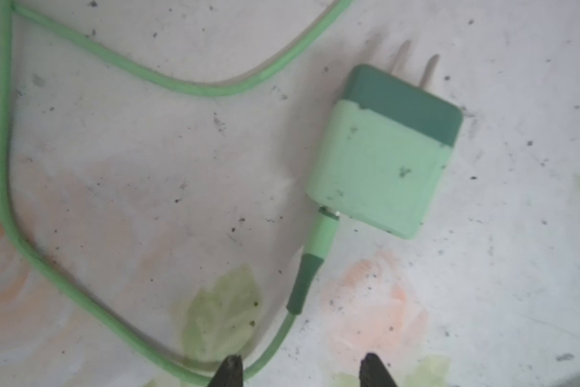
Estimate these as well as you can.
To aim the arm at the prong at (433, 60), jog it 5.2cm right and 7.4cm up.
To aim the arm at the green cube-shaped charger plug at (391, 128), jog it 2.9cm right and 5.9cm up.
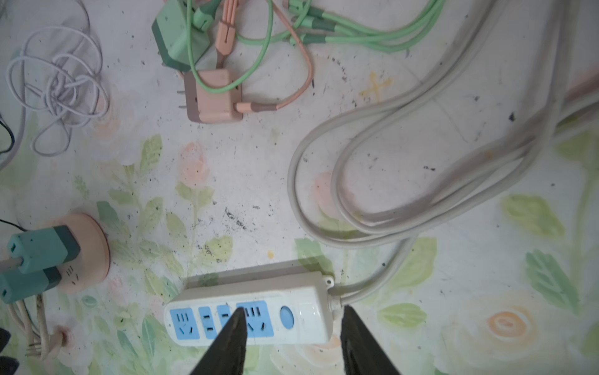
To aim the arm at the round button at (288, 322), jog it 0.6cm left and 9.3cm down.
